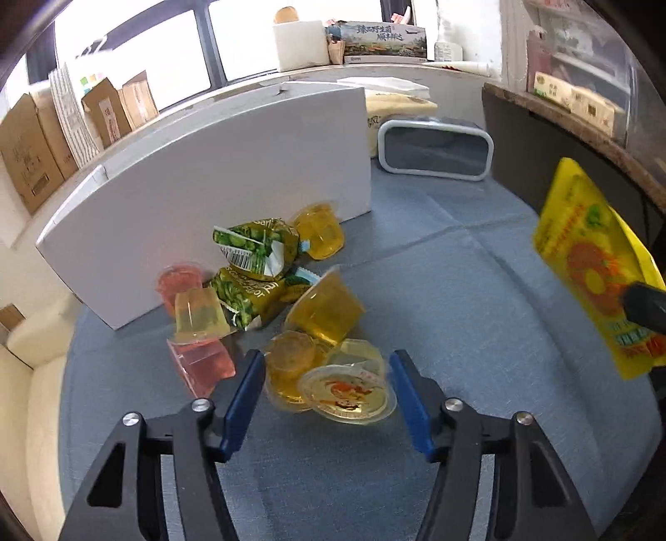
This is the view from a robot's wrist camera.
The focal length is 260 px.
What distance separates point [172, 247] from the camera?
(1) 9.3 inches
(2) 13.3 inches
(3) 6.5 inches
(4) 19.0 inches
3
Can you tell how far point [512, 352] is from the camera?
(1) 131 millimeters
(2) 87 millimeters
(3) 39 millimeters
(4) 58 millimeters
1
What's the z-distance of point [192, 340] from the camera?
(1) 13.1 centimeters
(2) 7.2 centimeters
1
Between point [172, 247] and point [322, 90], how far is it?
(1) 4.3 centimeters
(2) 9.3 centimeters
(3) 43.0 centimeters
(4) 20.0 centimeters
4
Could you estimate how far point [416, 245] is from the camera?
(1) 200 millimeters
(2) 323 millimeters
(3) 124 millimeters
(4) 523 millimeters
1
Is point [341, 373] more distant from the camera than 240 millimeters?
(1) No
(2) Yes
1
